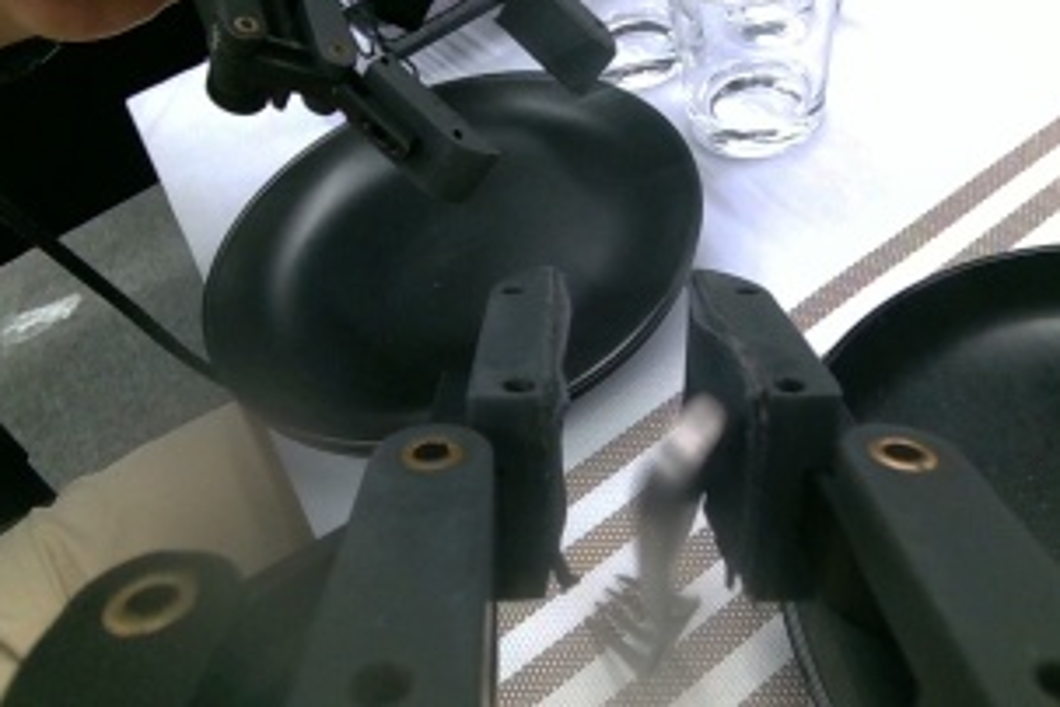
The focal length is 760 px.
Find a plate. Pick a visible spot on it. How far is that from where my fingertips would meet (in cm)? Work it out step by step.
Where the fingertips would meet: pixel (618, 329), depth ≈ 11.2 cm
Plate: pixel (355, 271), depth ≈ 33.8 cm
Forward = object depth - fingertip depth = 33.8 - 11.2 = 22.6 cm
Right of the fingertips ≈ -9.9 cm
Down from the fingertips ≈ -1.3 cm
Distance = √(forward² + right² + down²) = √(22.6² + (-9.9)² + (-1.3)²) = 24.7 cm
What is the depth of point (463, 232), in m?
0.340
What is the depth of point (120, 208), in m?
1.608
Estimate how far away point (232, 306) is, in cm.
31.8
